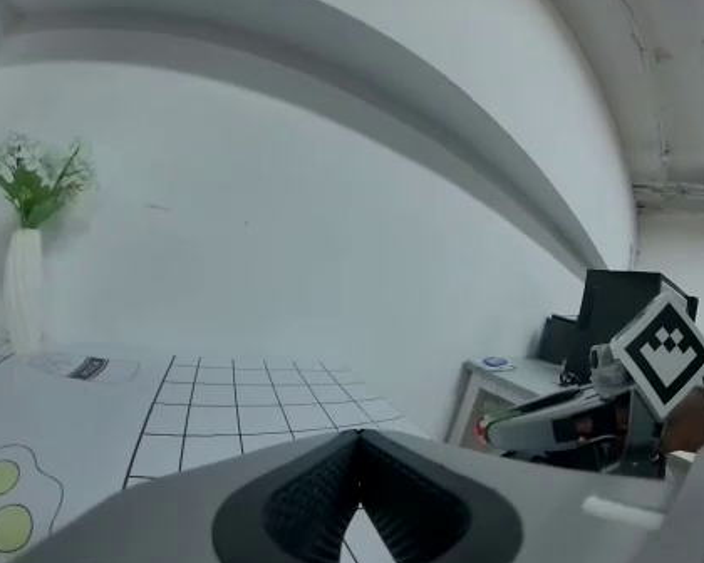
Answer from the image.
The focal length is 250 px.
the point at x=505, y=299 depth from viewpoint:
94.7cm
the point at x=341, y=131 / the point at x=210, y=123 distance:
28.2cm
Distance (the point at x=471, y=495, the point at x=331, y=103):
68.6cm
estimated depth of the point at x=341, y=131:
55.7cm
viewer distance to the point at x=471, y=495:
4.6cm
measured depth of the point at x=331, y=103:
53.8cm
